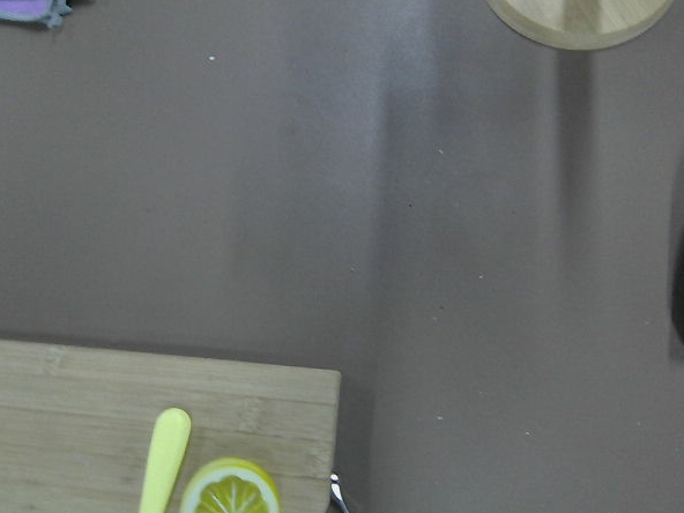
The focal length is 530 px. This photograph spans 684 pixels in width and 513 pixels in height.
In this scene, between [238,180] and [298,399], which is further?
[238,180]

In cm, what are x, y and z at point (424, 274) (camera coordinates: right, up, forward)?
(5.6, -1.2, 36.1)

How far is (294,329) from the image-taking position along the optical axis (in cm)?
36.0

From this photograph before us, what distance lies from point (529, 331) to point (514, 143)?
12.9cm

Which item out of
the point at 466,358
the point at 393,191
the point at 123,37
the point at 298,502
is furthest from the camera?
the point at 123,37

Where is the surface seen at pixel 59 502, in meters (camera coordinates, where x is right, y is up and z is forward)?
(-0.177, -0.154, 0.333)

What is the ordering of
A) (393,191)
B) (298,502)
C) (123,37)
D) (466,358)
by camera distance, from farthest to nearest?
(123,37)
(393,191)
(466,358)
(298,502)

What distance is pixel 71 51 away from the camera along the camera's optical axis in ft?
1.338

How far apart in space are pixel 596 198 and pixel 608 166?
24 mm

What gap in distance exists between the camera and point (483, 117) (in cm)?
37.7

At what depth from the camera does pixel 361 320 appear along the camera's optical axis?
14.11 inches

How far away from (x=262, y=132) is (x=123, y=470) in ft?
0.800

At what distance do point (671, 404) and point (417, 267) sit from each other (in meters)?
0.182

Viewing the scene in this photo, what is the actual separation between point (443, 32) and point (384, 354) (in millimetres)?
235

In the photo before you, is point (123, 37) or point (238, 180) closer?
point (238, 180)

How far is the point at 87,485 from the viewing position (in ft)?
1.095

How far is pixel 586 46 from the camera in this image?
1.246ft

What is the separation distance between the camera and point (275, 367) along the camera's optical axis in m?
0.341

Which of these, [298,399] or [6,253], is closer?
[298,399]

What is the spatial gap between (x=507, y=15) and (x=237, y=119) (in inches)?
8.21

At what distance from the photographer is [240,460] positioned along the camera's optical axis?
327 mm

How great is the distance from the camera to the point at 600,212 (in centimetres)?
36.0

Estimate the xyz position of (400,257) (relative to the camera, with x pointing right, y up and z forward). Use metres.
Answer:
(0.040, 0.000, 0.364)
